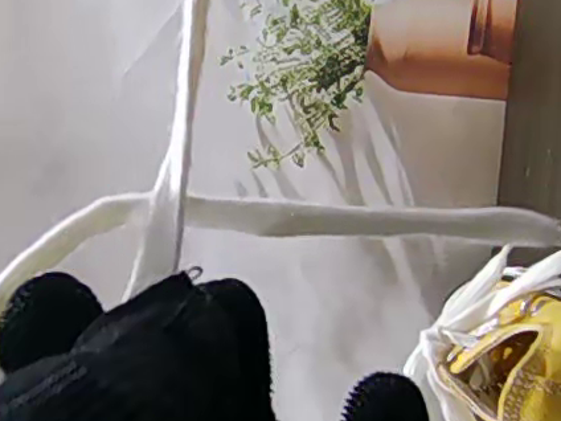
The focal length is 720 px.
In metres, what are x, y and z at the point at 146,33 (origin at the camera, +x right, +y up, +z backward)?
(-0.111, 0.144, -0.583)

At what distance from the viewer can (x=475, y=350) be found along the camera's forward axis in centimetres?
27.2

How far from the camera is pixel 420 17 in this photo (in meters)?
0.58

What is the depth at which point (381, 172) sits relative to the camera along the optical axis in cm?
56.4

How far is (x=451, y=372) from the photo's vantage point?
0.28 m

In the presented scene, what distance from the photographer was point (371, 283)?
0.54m

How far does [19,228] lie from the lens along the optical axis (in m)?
0.55

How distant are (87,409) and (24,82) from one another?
555mm

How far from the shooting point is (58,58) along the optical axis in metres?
0.58

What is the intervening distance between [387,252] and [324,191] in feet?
0.22

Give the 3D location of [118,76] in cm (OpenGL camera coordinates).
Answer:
(-13.3, 10.9, -57.7)

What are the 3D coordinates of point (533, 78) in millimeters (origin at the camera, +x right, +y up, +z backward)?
(156, 82, -487)

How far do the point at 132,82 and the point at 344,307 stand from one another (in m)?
0.24

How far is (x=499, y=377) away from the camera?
25.6 centimetres

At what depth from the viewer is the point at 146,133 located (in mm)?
570

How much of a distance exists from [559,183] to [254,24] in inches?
11.07

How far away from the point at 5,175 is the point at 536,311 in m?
0.43

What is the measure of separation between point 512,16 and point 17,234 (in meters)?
0.41
